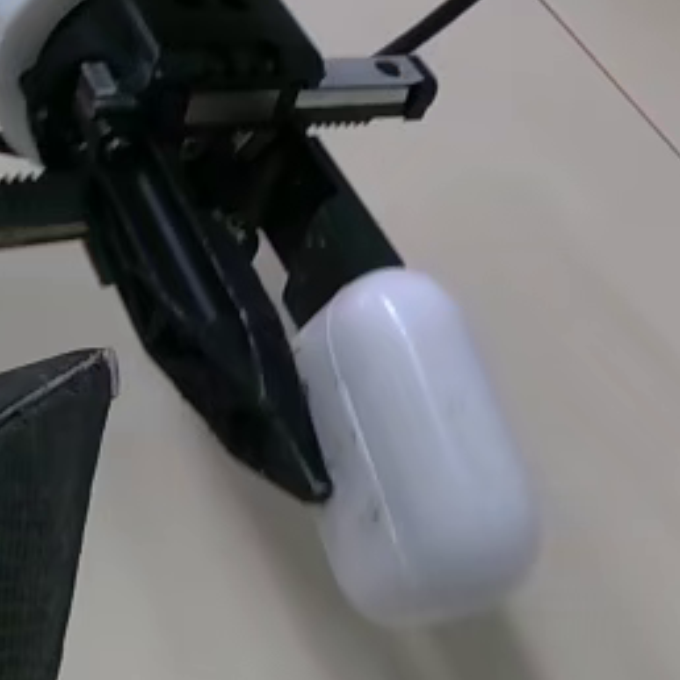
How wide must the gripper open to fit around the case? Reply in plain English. The width across the case works out to 2.7 centimeters.
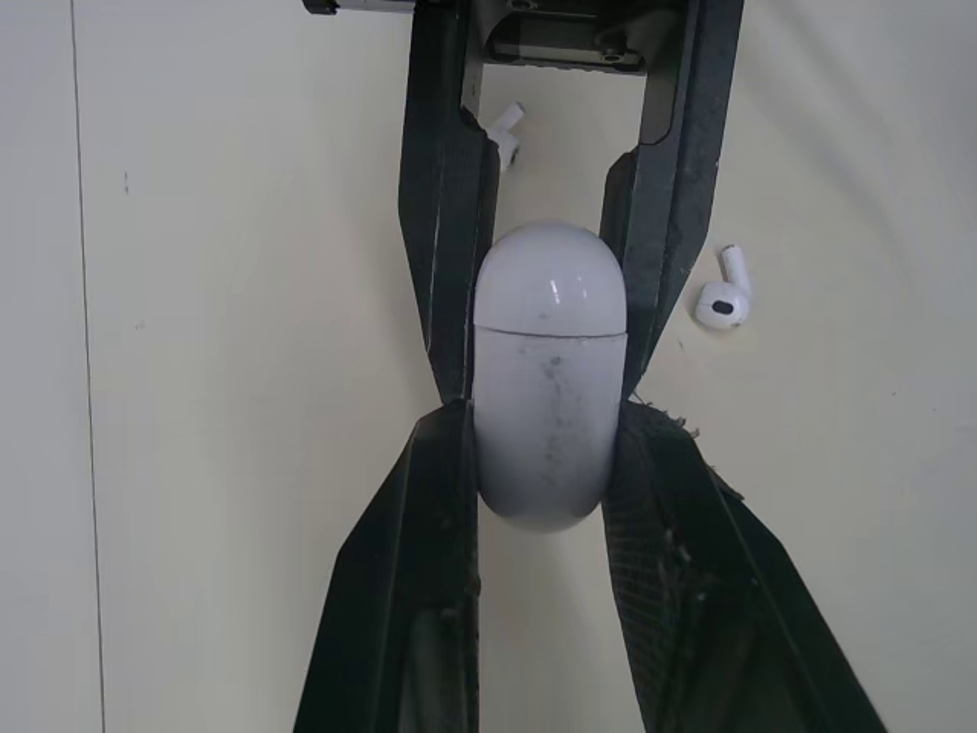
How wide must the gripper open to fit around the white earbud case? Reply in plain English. The width across the white earbud case works out to 2.0 centimeters.
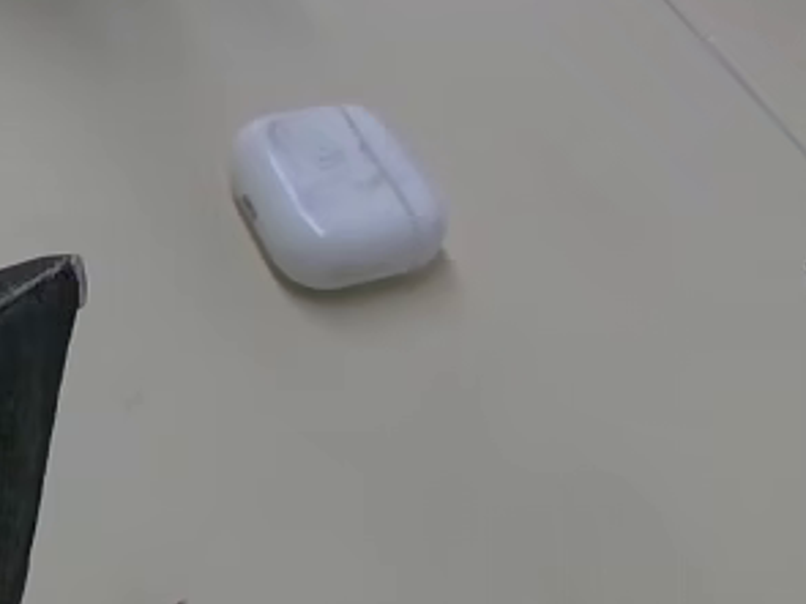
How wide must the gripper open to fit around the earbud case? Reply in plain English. The width across the earbud case works out to 4.4 centimeters.
